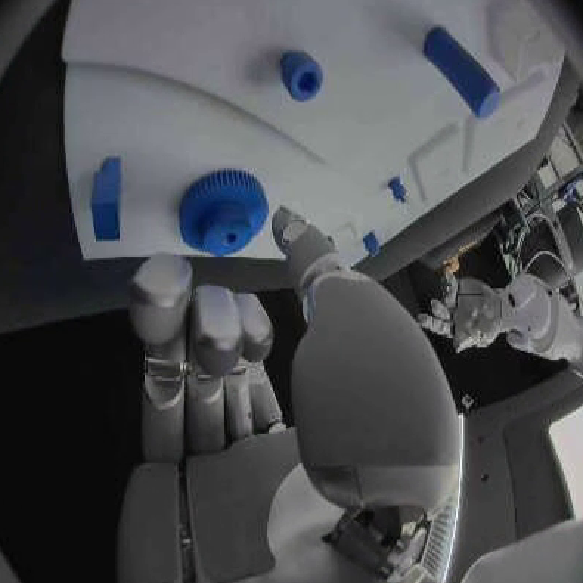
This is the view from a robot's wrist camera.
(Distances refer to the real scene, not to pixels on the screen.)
- est. distance the spot at 440,201 to the spot at 149,225: 36 cm
- the spot at 149,225 depth (from camera): 11 cm
- the spot at 350,180 depth value: 16 cm
- the spot at 273,251 compared to the spot at 148,176, nearer: The spot at 148,176
- camera-to-spot at 440,201 distance: 25 cm
- the spot at 323,158 depth: 12 cm
